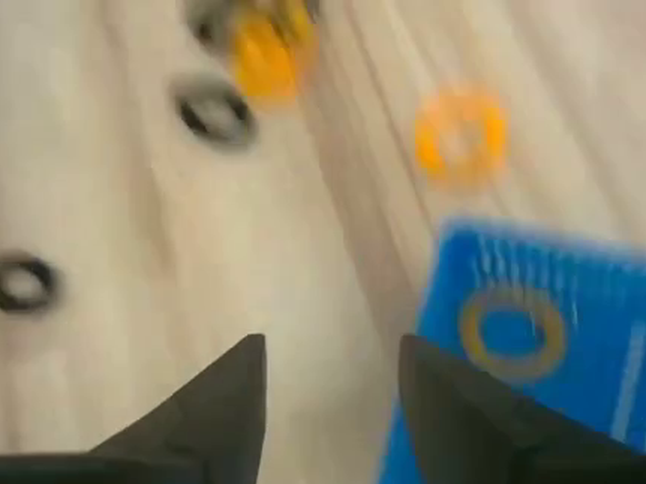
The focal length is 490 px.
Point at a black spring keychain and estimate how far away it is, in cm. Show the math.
Position in the image: (17, 301)
Endpoints: (22, 253), (22, 312)
Apparent span = 312 - 253 = 59 px
Actual span ≈ 4.3 cm
Distance = focal length · actual span / apparent span = 490 · 4.3 / 59 = 35.7 cm
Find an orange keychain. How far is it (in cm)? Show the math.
Position in the image: (456, 110)
Endpoints: (415, 137), (505, 137)
Apparent span = 505 - 415 = 90 px
Actual span ≈ 5.2 cm
Distance = focal length · actual span / apparent span = 490 · 5.2 / 90 = 28.3 cm
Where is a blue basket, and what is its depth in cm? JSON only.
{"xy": [633, 300], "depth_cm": 22.2}
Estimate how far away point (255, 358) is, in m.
0.089
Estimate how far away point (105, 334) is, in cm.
32.1
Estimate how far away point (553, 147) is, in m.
0.280
